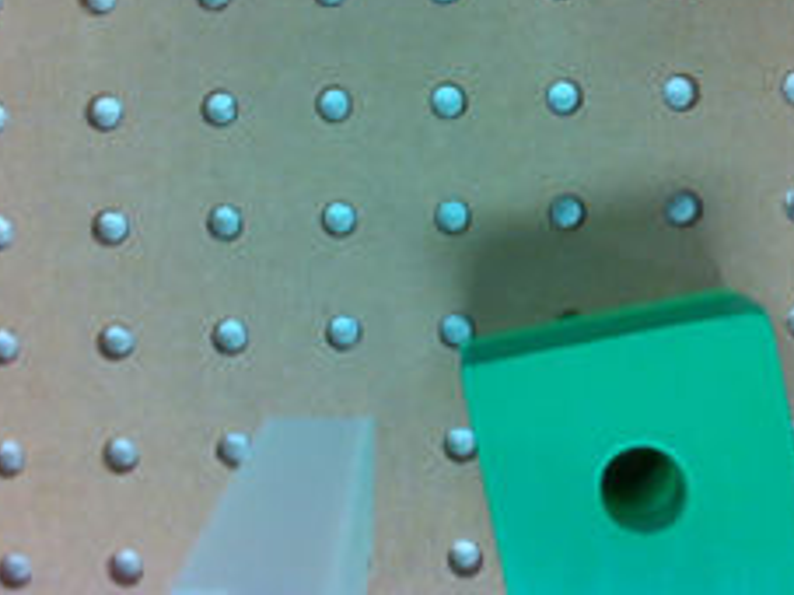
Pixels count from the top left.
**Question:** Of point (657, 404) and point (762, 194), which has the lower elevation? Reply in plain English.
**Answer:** Point (762, 194) is lower.

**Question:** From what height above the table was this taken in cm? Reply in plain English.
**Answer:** It's 22.9 centimetres up.

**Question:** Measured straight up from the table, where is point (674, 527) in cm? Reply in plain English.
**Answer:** It's 3.1 centimetres up.

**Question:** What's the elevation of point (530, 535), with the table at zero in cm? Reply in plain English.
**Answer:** Its height is 3.0 centimetres.

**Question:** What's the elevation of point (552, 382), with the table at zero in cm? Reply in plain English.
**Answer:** Its height is 3.0 centimetres.

